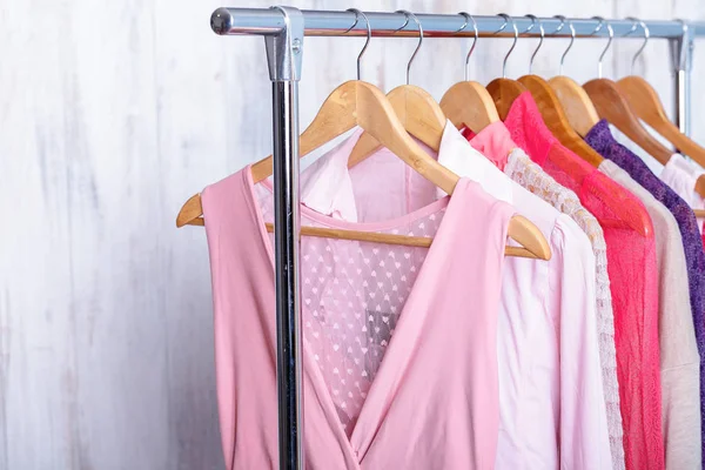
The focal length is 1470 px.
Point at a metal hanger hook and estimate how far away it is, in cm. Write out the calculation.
Location: (420, 38)
Opposite edges: (408, 84), (410, 12)
Span in the image = √((410 − 408)² + (84 − 12)²) = 72 px
True span ≈ 9.1 cm
Distance from the camera = focal length × true span / span in the image = 1470 × 9.1 / 72 = 185.8 cm
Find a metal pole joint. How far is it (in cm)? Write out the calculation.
Location: (286, 47)
Opposite edges: (281, 80), (291, 7)
Span in the image = √((291 − 281)² + (80 − 7)²) = 74 px
True span ≈ 8.3 cm
Distance from the camera = focal length × true span / span in the image = 1470 × 8.3 / 74 = 164.9 cm
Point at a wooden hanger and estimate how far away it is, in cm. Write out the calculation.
Location: (391, 138)
Opposite edges: (190, 197), (543, 236)
Span in the image = √((543 − 190)² + (236 − 197)²) = 355 px
True span ≈ 43.9 cm
Distance from the camera = focal length × true span / span in the image = 1470 × 43.9 / 355 = 181.8 cm
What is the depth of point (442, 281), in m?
1.787
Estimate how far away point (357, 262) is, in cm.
188.7
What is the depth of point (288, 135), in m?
1.653
